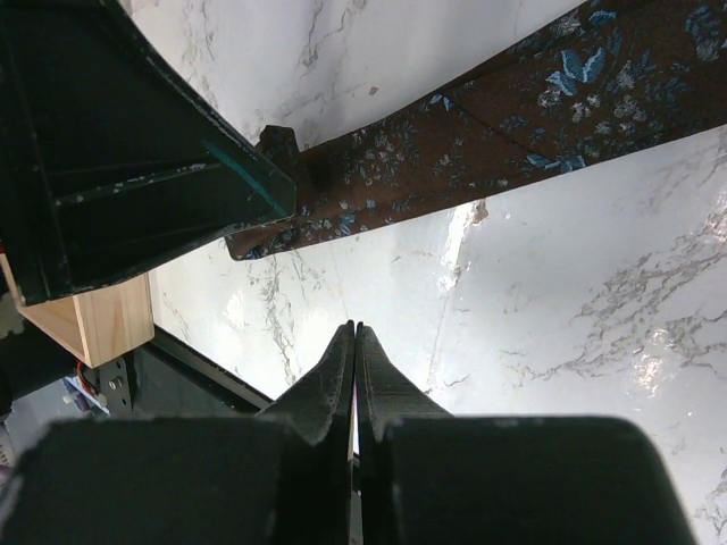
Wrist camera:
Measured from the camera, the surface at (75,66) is 9.4 centimeters away.
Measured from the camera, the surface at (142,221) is 12.0 centimeters away.
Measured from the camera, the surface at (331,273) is 21.8 centimeters away.
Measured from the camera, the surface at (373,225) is 18.9 centimeters away.
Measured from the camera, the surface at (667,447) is 15.7 centimeters away.
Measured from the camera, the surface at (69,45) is 9.2 centimeters away.
